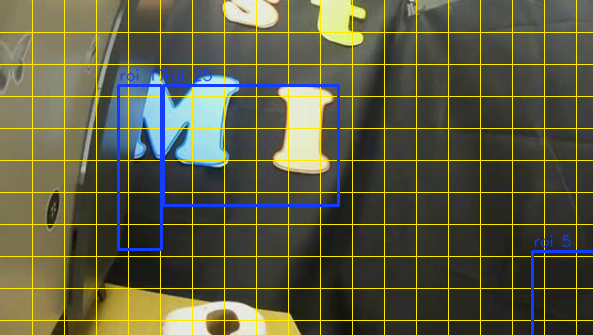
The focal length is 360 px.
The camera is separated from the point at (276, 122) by 982 mm.
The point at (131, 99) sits 509 mm from the camera.
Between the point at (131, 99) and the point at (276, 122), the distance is 514 mm.
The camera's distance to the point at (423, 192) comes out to 895 mm.
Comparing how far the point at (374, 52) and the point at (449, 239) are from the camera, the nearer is the point at (449, 239).
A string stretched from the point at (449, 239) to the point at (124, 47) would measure 791 mm.
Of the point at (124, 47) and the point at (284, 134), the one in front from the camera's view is the point at (124, 47).
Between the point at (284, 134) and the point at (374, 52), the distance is 486 mm.
